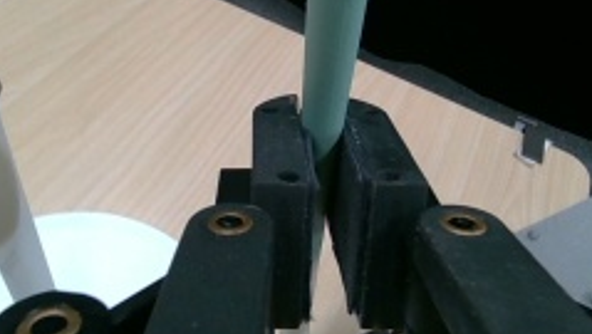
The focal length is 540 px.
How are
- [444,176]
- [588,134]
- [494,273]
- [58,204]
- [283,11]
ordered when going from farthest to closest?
[283,11] > [588,134] > [444,176] > [58,204] > [494,273]

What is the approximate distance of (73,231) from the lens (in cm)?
37.0

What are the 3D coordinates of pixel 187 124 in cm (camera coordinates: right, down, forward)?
(-9.5, -3.7, 46.6)

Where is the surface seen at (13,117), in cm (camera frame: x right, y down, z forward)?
(-23.4, -4.1, 43.6)

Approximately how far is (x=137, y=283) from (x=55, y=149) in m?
0.143

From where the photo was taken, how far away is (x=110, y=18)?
21.05 inches

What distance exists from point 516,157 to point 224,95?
28.3 cm

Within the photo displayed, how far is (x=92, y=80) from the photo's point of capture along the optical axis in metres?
0.477

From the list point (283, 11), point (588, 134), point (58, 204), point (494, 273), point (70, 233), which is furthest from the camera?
point (283, 11)

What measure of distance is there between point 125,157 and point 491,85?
3.710 ft

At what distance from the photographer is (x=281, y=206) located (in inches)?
3.29

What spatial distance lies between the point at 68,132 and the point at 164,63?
11.9 cm

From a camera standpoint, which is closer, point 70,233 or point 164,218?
point 70,233

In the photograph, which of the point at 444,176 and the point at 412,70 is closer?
the point at 444,176

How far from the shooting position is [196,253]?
0.069 metres

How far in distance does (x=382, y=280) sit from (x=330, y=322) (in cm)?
30.6

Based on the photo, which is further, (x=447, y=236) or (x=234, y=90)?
(x=234, y=90)

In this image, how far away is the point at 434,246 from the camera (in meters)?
0.073

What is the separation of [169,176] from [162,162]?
0.016m

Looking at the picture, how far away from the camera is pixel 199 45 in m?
0.534

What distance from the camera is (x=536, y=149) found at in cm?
52.8

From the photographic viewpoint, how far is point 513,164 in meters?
0.512

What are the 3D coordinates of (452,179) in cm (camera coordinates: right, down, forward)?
(13.9, 1.0, 48.5)
